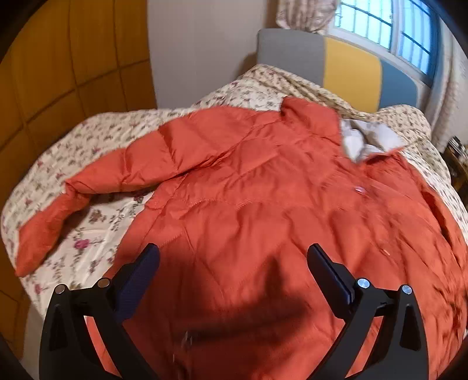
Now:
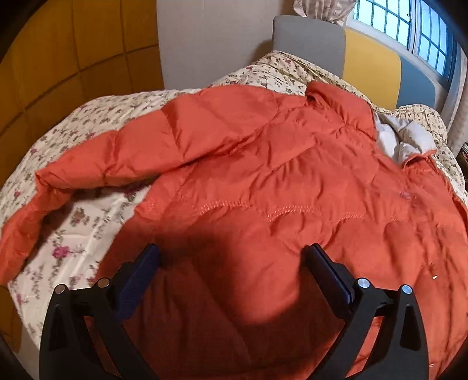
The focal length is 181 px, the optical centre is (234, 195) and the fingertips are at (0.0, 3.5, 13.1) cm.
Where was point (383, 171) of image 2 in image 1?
[339, 171]
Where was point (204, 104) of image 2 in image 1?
[193, 126]
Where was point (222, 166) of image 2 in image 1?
[205, 175]
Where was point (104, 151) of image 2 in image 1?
[119, 165]
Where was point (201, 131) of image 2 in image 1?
[190, 149]
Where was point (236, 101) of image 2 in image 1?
[218, 122]
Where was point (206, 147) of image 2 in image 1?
[194, 162]
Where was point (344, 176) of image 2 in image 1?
[295, 177]
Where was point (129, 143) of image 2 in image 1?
[137, 159]
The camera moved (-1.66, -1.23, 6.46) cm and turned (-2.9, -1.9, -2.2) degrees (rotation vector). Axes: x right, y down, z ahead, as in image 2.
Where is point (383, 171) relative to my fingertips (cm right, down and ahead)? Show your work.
In image 1: (339, 171)
Lens distortion: too large to triangulate
Depth by eye ≈ 16.3 cm
Right of the camera ≈ 18.1 cm
Down from the camera ≈ -2.9 cm
From the fingertips = (right, down, depth) − fingertips = (18.1, -2.9, 16.3) − (0.0, 3.5, 13.1) = (18.1, -6.4, 3.2) cm
Between the fingers? no
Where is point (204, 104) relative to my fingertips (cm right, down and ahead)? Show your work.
In image 1: (193, 126)
Lens distortion: too large to triangulate
Depth by eye ≈ 21.2 cm
Right of the camera ≈ -3.8 cm
Down from the camera ≈ -11.9 cm
From the fingertips = (right, down, depth) − fingertips = (-3.8, -11.9, 21.2) − (0.0, 3.5, 13.1) = (-3.8, -15.4, 8.1) cm
Between the fingers? no
